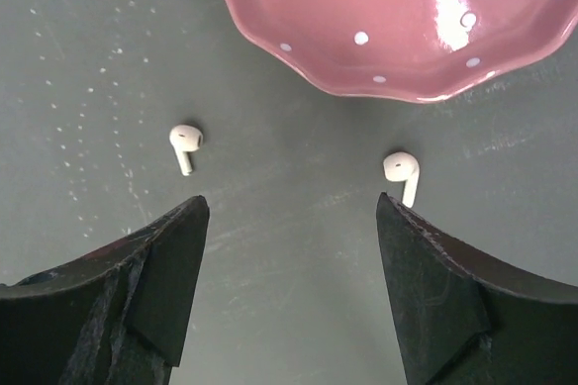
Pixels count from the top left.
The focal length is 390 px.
<question>Along the approach vector, what's the offset from the TCP to the pink dish seen at 399,4? [millimeters] Number only.</question>
<answer>94</answer>
<question>Along the approach vector, what's the offset from the TCP to the white earbud seen at 402,167? [millimeters] Number only.</question>
<answer>42</answer>
<question>sideways offset the pink dish seen at 399,4 vs gripper
[millimeters] Number only. Use signs: + is right.</question>
<answer>51</answer>
